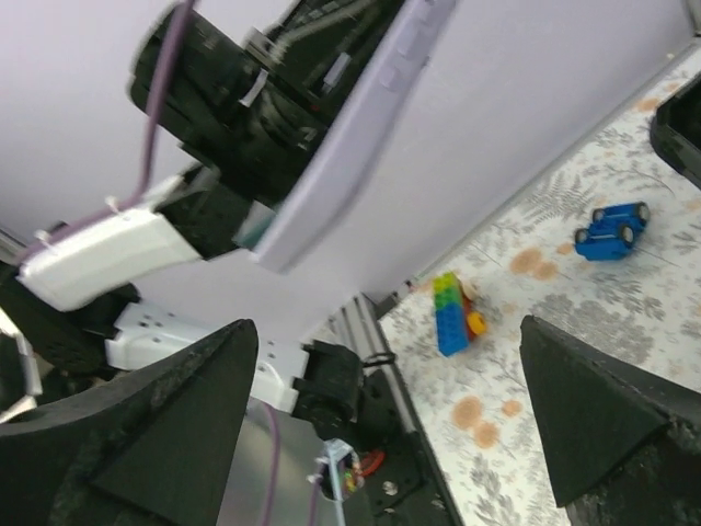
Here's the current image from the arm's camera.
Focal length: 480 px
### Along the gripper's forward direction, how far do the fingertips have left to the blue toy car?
264 mm

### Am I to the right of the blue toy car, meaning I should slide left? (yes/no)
no

